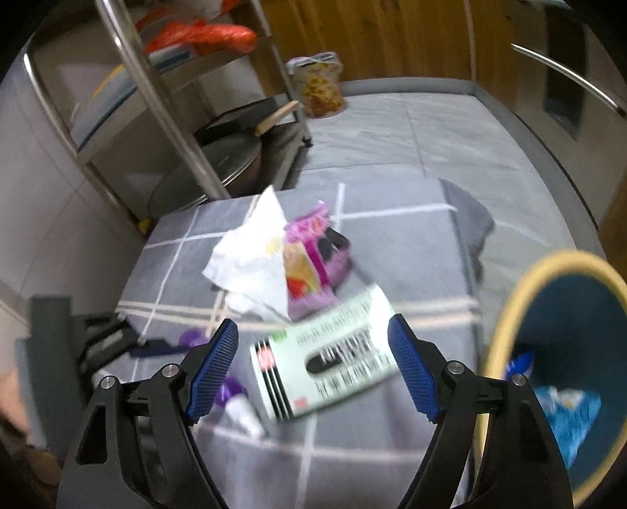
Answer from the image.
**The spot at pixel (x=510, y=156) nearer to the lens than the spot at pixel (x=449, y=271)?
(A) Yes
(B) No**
(B) No

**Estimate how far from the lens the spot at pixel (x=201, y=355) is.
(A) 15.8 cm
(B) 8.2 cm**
(B) 8.2 cm

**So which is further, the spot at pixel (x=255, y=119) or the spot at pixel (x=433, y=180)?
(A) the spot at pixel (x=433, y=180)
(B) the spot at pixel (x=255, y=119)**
(B) the spot at pixel (x=255, y=119)

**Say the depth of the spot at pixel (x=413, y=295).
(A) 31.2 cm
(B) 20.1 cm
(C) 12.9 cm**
(B) 20.1 cm

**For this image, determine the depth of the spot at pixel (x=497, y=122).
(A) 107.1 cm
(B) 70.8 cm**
(B) 70.8 cm

